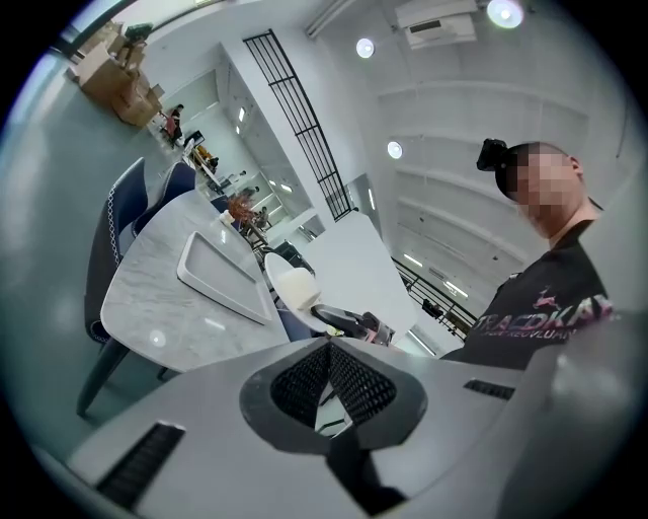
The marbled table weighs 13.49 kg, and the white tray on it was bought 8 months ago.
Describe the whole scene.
A tilted fisheye view shows a bright, white-walled indoor space with a pale marbled table, dark chairs and a white tray on the tabletop. A person in a dark T-shirt with something black strapped to their head is on the right, and cardboard boxes are piled at the upper left. Part of the gripper fills the bottom of the frame, and other people are in the background.
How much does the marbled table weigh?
13.49 kg
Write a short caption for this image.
Gripper's fisheye view of a marbled table and a person
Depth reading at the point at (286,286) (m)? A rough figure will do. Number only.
0.2
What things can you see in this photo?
There are tables, dark chairs, a white tray, cardboard boxes, ceiling lights, a wall-mounted black metal rack, and a person in a dark printed T-shirt.
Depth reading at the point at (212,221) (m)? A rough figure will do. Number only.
0.7
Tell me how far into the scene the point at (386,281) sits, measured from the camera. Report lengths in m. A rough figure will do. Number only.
3.2
